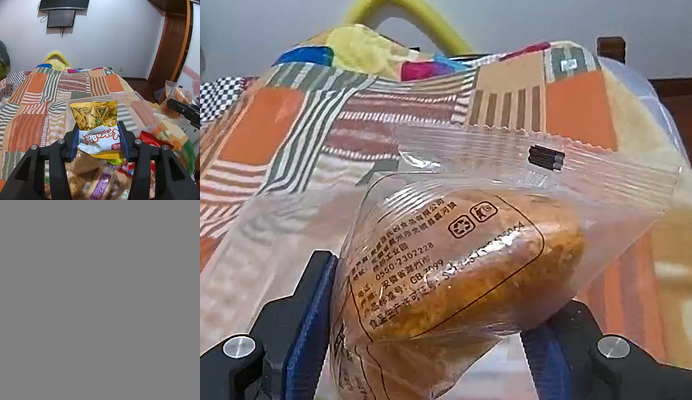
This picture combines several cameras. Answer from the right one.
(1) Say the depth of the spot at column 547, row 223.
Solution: Roughly 8.2 cm
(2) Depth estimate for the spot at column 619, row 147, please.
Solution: Roughly 52.2 cm
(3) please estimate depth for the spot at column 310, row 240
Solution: Roughly 40.9 cm
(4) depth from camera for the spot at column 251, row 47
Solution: Roughly 159.7 cm
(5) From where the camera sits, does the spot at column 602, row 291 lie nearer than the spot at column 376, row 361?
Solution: Nope
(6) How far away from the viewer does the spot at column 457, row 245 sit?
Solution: Roughly 8.4 cm
